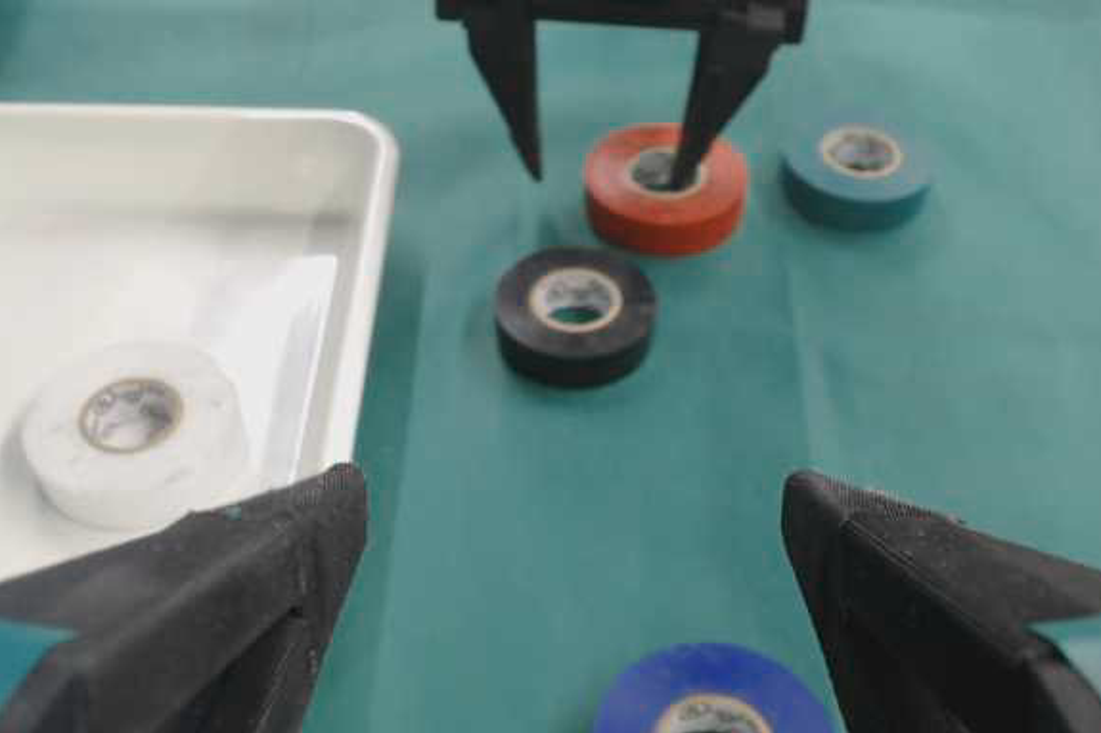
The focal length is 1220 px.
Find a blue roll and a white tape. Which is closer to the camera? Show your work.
Blue roll: pixel (682, 689), depth: about 38.5 cm
White tape: pixel (133, 439), depth: about 44.8 cm
Comparison: 38.5 < 44.8
Closer: blue roll
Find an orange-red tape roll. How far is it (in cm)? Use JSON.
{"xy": [686, 221], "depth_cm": 53.2}
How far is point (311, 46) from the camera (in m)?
0.64
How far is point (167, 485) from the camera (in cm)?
42.7
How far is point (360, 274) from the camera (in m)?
0.47
